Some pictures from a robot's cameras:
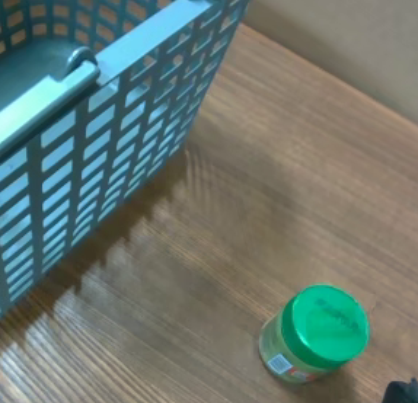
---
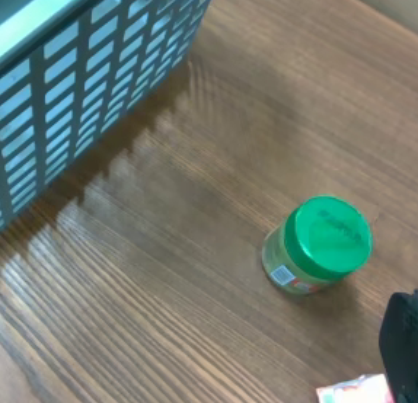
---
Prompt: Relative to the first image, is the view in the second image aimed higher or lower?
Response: lower

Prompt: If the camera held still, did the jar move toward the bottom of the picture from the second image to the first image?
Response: yes

